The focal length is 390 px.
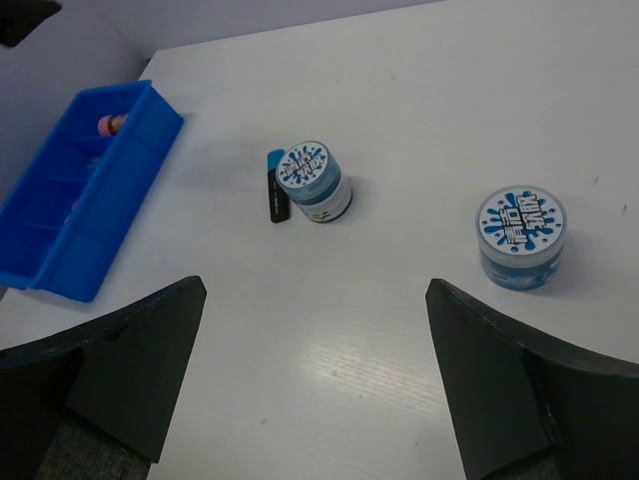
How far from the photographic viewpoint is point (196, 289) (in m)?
0.145

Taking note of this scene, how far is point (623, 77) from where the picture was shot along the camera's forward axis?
39.1 centimetres

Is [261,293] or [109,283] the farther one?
[109,283]

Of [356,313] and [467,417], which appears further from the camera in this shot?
[356,313]

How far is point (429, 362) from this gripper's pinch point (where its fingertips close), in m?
0.232

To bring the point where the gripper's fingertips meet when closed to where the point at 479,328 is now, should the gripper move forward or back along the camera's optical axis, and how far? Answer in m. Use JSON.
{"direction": "back", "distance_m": 0.053}

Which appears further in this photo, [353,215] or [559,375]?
[353,215]

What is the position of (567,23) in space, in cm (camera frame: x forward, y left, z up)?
(44.8, -27.7, 24.7)

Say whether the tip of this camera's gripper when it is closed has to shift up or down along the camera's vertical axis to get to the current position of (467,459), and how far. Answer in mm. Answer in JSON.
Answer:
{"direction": "down", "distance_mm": 42}

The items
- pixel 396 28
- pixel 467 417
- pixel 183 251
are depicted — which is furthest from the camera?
pixel 396 28

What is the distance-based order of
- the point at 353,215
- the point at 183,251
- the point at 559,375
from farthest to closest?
the point at 183,251 > the point at 353,215 > the point at 559,375

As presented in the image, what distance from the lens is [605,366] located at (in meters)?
0.068

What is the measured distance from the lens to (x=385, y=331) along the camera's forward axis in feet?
1.207

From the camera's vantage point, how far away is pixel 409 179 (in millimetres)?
435

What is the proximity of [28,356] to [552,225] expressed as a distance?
12.04 inches

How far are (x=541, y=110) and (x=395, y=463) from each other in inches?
14.64

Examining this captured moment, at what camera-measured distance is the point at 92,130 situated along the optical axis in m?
0.704

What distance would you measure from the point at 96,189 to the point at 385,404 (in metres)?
0.469

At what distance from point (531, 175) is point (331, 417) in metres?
0.298

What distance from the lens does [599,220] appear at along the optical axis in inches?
13.32

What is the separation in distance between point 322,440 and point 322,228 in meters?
0.217

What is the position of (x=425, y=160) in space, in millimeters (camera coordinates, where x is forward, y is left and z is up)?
(438, -109, 86)

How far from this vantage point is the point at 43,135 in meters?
0.711

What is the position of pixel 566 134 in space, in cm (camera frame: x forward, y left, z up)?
(38.6, -23.7, 10.2)

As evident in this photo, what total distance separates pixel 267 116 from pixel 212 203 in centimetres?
15.5

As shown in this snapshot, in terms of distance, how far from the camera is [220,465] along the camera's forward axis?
0.371 metres

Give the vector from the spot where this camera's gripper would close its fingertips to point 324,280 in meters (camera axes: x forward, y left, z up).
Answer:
(0.269, -0.002, -0.027)
